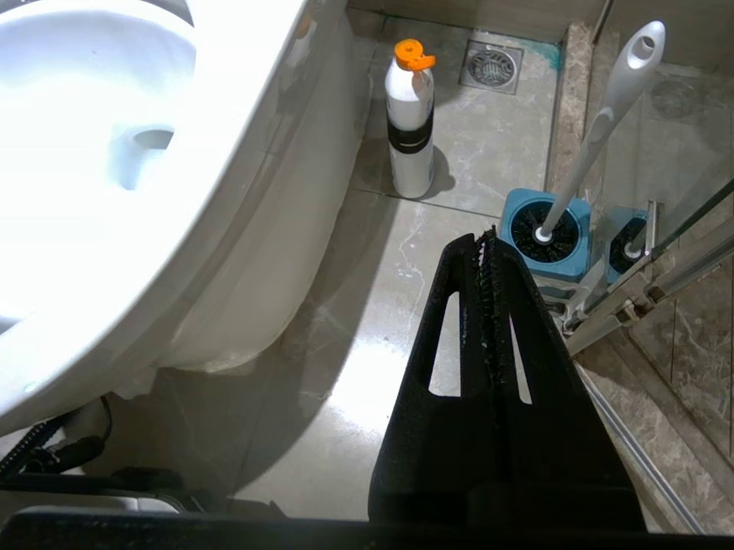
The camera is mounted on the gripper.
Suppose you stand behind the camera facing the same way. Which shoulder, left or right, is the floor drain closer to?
right
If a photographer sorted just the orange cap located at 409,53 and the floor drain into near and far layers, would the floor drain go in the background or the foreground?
the background
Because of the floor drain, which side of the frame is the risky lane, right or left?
right
